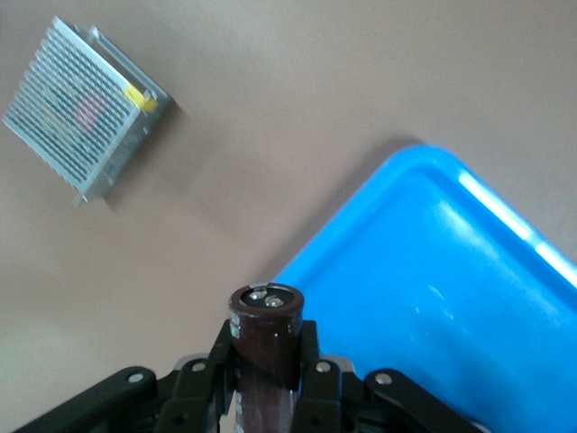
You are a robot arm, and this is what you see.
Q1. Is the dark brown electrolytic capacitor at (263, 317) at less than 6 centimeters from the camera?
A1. No

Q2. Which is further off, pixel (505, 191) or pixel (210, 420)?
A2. Pixel (505, 191) lies farther out.

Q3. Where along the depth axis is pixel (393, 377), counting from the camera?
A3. 10.9 centimeters.

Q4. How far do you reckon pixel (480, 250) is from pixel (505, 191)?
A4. Estimated: 5.2 centimeters.

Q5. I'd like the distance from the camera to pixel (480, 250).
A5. That's 29.6 centimeters.

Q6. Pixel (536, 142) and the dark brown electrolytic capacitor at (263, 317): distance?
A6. 27.1 centimeters

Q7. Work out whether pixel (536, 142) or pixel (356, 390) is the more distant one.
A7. The farther one is pixel (536, 142).

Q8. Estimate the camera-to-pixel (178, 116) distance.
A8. I'd estimate 32.2 centimeters.

